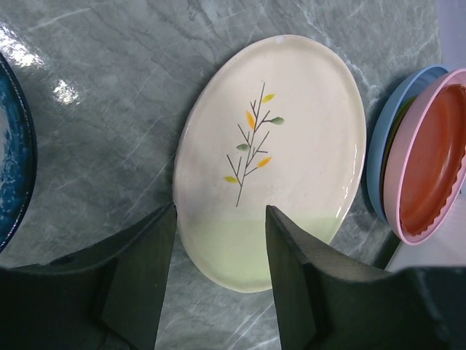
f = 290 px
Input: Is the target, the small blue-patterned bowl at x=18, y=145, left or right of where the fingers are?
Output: Left.
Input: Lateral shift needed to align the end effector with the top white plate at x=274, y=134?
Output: Right 3.8 cm.
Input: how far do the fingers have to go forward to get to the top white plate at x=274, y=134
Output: Approx. 8.7 cm.
